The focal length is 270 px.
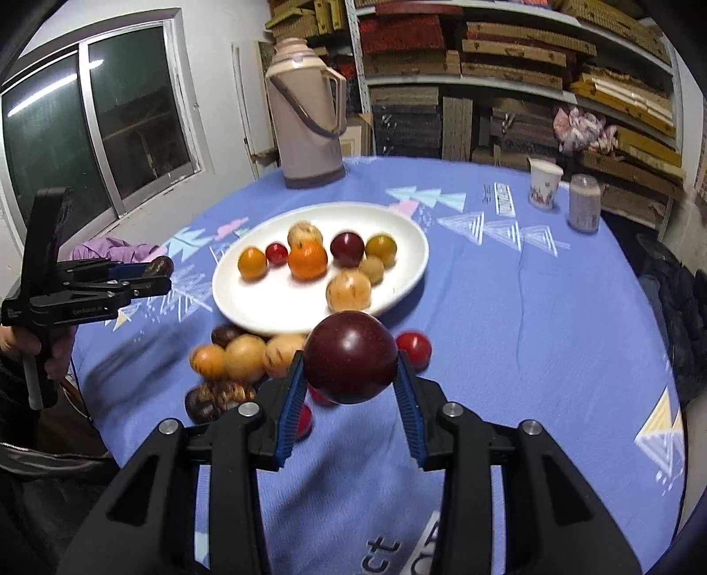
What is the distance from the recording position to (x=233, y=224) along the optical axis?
0.511 metres

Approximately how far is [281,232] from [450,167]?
1.613 ft

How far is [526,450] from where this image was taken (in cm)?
5.2

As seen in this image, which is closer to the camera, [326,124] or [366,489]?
[366,489]

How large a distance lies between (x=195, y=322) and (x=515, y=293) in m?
0.376

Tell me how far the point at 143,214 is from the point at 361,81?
1.376 m

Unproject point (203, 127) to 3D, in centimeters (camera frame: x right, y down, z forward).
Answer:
(-82.4, -92.6, 116.3)

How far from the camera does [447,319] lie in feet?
0.825

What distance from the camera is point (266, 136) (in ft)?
5.047

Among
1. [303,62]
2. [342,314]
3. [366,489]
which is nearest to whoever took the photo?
[342,314]

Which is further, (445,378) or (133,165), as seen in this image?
(133,165)

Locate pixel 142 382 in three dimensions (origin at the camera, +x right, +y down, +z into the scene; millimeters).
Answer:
(-230, 102, 224)

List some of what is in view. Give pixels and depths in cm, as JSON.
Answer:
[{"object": "mangosteen", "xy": [161, 265], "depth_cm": 21.5}, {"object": "dark red plum", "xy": [351, 357], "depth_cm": 9.9}]

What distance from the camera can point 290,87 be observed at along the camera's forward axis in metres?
0.454

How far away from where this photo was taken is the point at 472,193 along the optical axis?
480 mm

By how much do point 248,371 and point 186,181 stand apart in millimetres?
1465

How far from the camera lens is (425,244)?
289 mm

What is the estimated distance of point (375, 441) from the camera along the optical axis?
6.77 inches
